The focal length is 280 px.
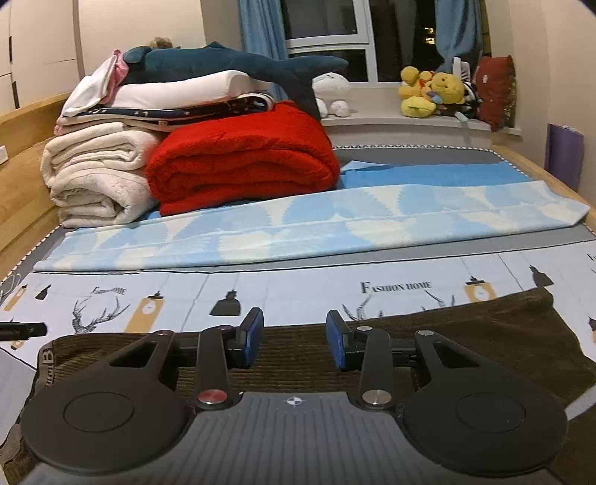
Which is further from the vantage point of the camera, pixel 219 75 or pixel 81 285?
pixel 219 75

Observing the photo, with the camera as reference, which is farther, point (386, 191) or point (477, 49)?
point (477, 49)

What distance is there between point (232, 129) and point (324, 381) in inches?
25.84

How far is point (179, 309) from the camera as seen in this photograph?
481mm

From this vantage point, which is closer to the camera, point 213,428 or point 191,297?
point 213,428

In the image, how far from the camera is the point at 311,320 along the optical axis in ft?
1.409

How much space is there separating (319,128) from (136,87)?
0.676m

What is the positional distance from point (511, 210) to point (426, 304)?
0.475m

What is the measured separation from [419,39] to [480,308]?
6.636 ft

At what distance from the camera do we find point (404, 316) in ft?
1.301

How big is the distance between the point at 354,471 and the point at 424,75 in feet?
5.015

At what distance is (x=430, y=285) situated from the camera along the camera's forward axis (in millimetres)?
447

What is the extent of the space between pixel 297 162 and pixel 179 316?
482 mm

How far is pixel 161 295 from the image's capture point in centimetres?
52.0

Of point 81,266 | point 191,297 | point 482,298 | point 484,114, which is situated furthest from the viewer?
point 484,114

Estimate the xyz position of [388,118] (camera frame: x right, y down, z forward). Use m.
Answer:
(0.415, -0.590, 1.094)

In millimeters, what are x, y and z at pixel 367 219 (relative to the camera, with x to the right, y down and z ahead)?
(172, -77, 649)

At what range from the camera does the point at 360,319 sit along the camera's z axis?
41.7 centimetres

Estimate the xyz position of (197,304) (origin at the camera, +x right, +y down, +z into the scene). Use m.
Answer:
(-0.183, 0.099, 0.489)

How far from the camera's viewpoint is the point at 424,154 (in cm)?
104.5

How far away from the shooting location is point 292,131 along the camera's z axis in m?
0.715

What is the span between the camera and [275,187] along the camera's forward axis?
784mm

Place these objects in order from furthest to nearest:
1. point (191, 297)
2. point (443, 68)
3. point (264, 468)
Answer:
point (443, 68), point (191, 297), point (264, 468)
